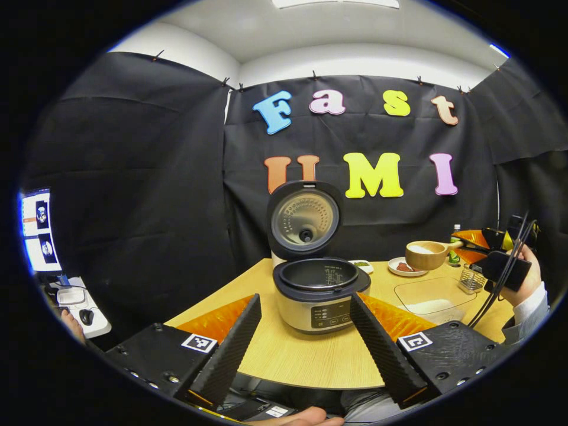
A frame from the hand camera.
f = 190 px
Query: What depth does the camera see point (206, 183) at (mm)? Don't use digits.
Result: nine hundred ninety-nine millimetres
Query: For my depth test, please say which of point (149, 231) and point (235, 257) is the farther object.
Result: point (235, 257)
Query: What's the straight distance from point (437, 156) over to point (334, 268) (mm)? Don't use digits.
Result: nine hundred sixty-six millimetres
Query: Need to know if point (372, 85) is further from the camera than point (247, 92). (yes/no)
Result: no
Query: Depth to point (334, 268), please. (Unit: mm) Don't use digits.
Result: five hundred two millimetres
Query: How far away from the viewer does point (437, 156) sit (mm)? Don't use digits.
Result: seven hundred seventy-eight millimetres
